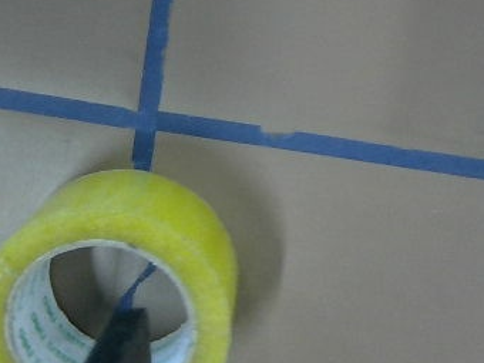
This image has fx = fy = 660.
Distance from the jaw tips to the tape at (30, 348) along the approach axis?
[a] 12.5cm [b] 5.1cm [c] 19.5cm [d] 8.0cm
a
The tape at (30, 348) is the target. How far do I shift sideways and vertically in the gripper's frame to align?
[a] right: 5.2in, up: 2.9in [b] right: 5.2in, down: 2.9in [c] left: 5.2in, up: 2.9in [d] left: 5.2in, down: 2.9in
d
